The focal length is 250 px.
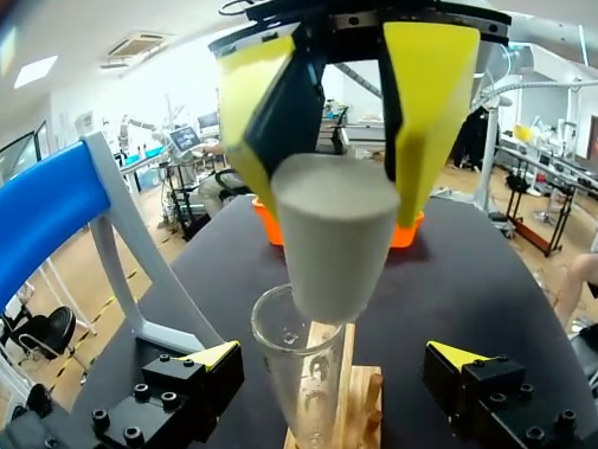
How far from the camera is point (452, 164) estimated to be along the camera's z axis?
3.910 m

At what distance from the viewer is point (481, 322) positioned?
0.251 metres

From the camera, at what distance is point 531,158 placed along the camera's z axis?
1.570 meters

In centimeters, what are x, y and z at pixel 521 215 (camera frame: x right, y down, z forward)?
(257.1, -20.7, 209.4)

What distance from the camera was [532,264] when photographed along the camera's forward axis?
1.334m

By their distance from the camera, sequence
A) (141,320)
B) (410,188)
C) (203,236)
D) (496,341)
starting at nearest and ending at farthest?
(410,188) → (496,341) → (141,320) → (203,236)

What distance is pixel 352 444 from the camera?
0.483ft

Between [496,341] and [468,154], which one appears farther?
[468,154]

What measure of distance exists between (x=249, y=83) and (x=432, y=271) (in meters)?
0.384

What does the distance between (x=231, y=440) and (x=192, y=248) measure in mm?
395

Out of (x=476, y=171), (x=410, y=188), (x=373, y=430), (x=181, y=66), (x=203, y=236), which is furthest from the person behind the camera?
(x=181, y=66)

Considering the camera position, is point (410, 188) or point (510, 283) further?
point (510, 283)

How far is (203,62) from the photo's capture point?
4.271 m

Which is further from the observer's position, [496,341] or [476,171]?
[476,171]

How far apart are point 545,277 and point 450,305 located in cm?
186.8

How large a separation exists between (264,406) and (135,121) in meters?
2.755

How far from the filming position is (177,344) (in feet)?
0.875

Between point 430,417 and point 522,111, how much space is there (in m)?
6.147

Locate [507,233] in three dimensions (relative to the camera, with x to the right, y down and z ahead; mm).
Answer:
(1853, 26, 1691)

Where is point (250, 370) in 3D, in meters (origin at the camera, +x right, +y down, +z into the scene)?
(-0.060, 0.162, 0.247)

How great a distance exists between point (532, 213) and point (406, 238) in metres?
3.162

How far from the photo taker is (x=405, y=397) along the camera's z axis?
192 mm

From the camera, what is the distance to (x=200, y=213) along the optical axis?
2.448 metres
